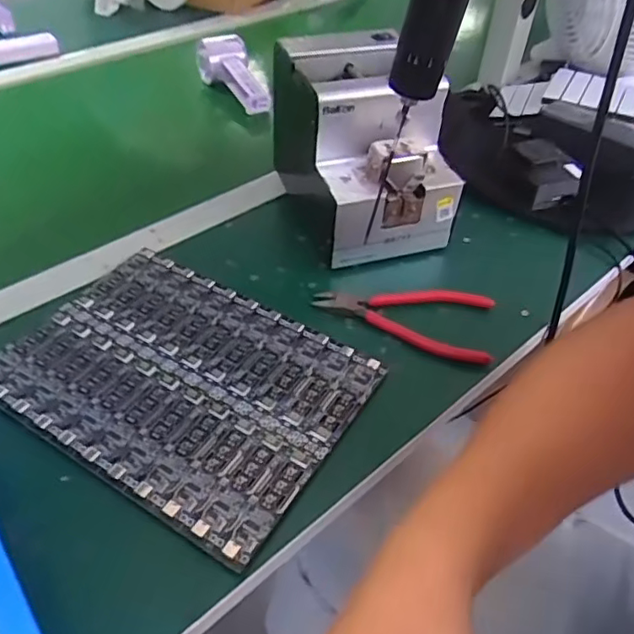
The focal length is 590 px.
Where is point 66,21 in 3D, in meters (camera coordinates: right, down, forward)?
(-0.499, -0.588, 1.175)

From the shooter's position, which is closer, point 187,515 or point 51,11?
point 187,515

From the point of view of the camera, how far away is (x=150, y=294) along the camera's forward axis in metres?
0.510

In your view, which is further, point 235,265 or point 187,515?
point 235,265

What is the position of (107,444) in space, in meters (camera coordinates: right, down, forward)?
(-0.142, 0.087, 0.401)

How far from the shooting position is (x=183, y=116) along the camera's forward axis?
123.1 cm

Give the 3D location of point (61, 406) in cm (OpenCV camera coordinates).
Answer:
(-18.3, 6.4, 42.2)

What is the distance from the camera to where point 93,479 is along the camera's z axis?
0.386 m

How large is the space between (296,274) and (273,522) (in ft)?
0.800

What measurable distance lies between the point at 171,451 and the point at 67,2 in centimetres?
107.3

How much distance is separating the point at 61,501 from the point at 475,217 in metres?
0.460

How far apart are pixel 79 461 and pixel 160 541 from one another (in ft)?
0.258

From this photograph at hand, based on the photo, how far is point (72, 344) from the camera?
1.522 feet

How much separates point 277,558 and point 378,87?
37.5cm

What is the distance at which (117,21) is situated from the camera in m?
1.094

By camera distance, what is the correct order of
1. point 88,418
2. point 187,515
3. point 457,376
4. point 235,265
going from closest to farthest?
point 187,515, point 88,418, point 457,376, point 235,265

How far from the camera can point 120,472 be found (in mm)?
386

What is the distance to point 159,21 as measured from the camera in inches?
42.01

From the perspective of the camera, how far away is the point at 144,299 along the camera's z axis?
0.505 metres

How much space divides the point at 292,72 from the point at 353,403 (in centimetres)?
29.6

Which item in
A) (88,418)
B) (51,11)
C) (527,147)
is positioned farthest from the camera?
(51,11)

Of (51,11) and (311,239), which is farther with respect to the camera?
(51,11)

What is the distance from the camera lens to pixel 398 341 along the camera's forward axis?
0.490 m
